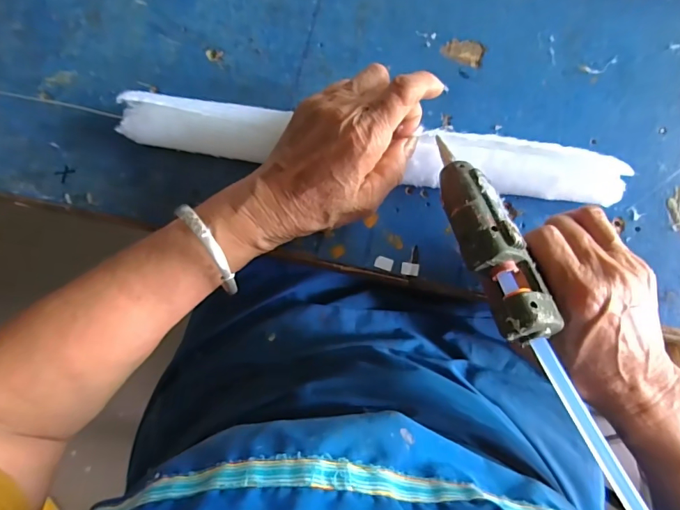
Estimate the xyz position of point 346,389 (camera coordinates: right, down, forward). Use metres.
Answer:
(0.005, 0.094, 0.283)

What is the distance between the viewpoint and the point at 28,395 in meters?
0.221

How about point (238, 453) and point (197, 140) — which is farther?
point (197, 140)

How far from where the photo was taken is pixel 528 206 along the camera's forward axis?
0.288 m

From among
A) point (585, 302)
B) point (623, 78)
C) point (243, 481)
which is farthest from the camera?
point (623, 78)

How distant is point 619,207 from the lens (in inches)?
11.36

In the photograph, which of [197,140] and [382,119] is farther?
[197,140]

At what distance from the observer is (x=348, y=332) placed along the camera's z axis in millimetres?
342

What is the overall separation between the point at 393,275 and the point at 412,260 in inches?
0.68

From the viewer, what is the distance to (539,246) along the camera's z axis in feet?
0.724

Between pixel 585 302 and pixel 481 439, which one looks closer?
pixel 585 302

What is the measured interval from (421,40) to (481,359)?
0.835ft

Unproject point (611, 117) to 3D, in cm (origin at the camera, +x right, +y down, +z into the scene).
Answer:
(20.4, -10.3, 29.6)

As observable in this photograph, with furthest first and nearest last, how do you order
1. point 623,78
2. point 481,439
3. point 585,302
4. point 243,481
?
point 623,78 > point 481,439 > point 585,302 > point 243,481

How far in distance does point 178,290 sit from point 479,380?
23.7 centimetres

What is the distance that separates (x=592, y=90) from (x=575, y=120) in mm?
27

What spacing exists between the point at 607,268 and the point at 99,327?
0.899 feet

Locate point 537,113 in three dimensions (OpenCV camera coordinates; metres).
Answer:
(0.147, -0.104, 0.295)

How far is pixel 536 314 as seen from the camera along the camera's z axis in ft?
0.602

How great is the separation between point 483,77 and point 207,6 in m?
0.209

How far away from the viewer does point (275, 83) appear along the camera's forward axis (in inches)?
11.66

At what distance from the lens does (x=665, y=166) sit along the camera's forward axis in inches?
11.48

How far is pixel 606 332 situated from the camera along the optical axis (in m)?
0.203
